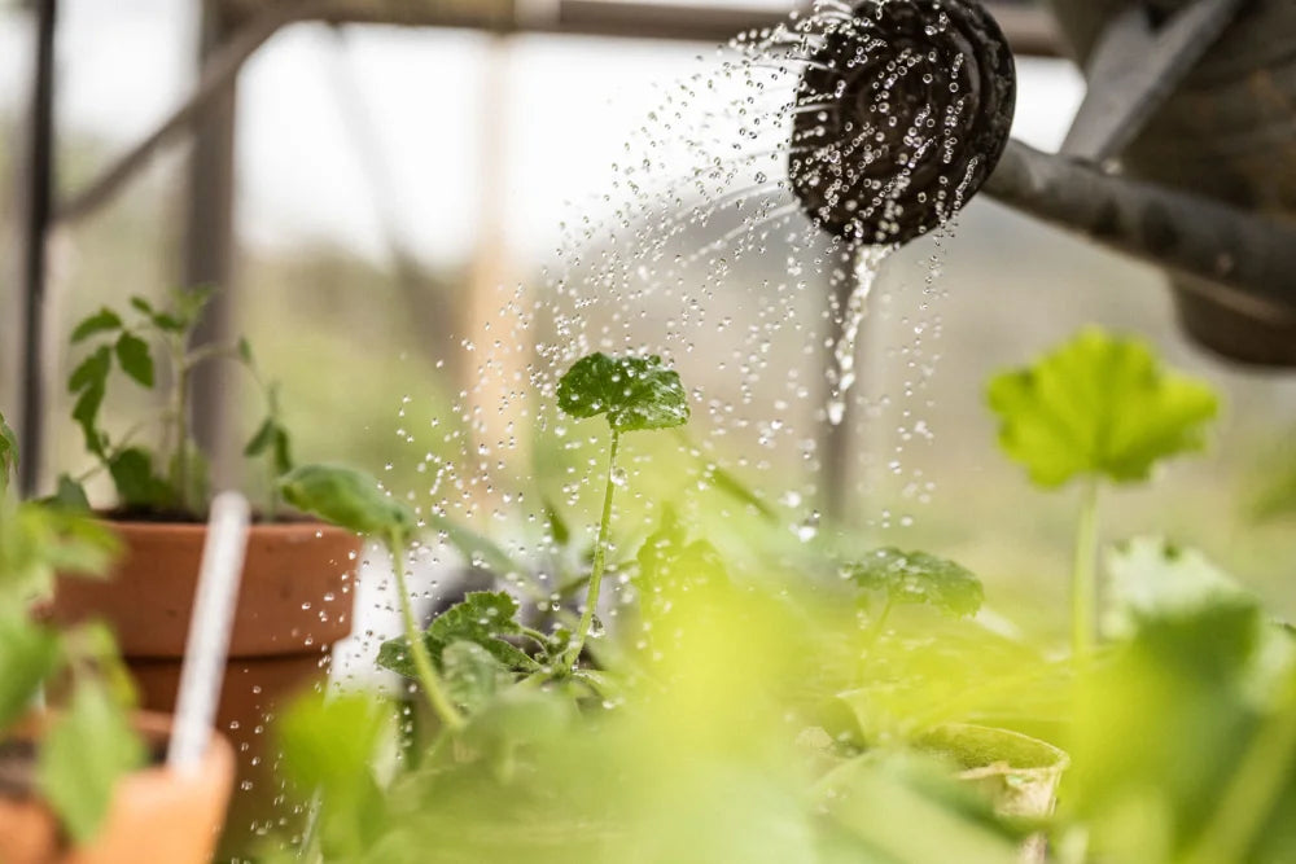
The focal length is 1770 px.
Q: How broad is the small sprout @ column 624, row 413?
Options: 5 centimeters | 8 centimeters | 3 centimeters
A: 5 centimeters
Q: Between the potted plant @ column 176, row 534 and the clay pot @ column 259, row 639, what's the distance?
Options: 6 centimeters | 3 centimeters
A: 6 centimeters
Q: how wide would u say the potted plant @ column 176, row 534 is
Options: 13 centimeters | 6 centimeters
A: 13 centimeters
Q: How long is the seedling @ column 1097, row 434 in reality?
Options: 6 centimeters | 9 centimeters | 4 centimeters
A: 9 centimeters
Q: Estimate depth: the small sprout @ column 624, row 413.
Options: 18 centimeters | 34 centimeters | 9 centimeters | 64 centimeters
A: 64 centimeters
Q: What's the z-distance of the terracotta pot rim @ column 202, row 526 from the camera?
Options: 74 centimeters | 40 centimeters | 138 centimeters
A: 74 centimeters
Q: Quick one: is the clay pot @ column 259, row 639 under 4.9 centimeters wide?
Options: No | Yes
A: No
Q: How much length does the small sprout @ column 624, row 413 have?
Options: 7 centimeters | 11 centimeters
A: 11 centimeters
